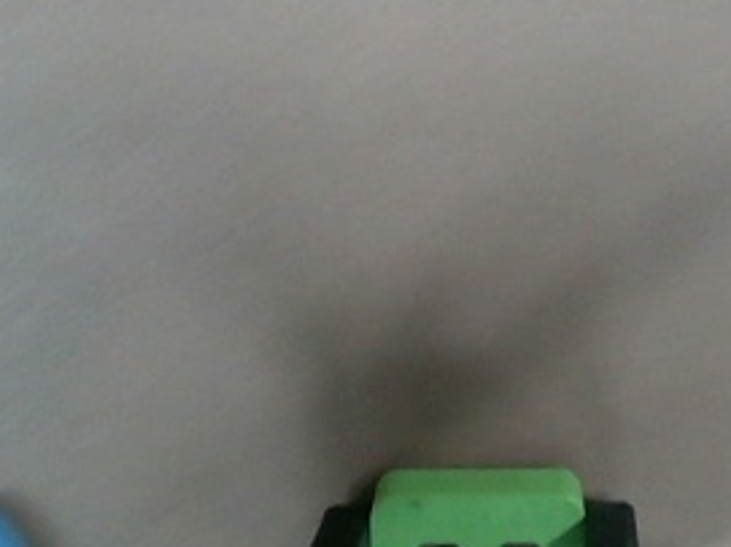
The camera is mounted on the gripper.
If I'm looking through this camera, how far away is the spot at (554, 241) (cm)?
Estimated at 15.1 centimeters.
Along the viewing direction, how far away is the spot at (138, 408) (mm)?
163 millimeters, roughly.
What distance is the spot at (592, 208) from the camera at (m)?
About 0.149 meters.
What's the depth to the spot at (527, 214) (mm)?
I'd estimate 150 millimeters.
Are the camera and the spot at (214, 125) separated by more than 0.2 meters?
nope
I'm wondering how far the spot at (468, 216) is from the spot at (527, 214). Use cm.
They're about 0.9 centimeters apart.
